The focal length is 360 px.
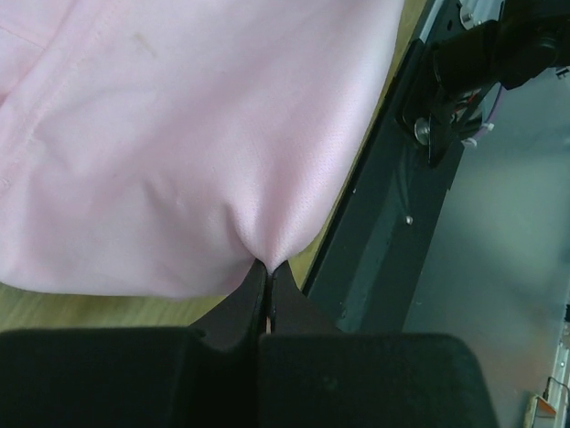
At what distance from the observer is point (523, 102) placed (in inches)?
21.05

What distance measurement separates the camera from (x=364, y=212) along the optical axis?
13.27 inches

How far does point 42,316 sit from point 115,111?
0.119 meters

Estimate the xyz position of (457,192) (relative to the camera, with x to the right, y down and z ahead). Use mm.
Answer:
(205, -26, 423)

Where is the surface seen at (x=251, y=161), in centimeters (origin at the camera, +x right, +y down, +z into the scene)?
(-1.3, -2.1, 14.3)

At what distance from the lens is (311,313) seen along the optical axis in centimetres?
8.7

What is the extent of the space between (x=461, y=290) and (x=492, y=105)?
0.253 metres

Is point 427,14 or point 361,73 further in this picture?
point 427,14

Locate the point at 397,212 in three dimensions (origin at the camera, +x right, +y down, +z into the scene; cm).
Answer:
(11.4, -0.2, 36.1)

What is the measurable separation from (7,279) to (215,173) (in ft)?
0.373

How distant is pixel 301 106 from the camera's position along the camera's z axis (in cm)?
14.3

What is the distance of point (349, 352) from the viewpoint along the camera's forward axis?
0.032 meters

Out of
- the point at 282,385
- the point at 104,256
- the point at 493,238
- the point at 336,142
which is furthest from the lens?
the point at 493,238

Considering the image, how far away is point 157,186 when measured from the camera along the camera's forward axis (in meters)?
0.161

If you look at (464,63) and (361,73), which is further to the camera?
(464,63)

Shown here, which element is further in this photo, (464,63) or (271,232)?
(464,63)

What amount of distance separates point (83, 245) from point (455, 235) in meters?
0.386

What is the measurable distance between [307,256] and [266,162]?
0.554ft

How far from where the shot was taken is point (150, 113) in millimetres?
194

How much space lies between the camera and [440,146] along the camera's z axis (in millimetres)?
392

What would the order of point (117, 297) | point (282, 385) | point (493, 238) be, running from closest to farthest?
point (282, 385) < point (117, 297) < point (493, 238)

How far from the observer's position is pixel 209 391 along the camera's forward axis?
47 mm

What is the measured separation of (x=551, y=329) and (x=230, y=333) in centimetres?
67.3
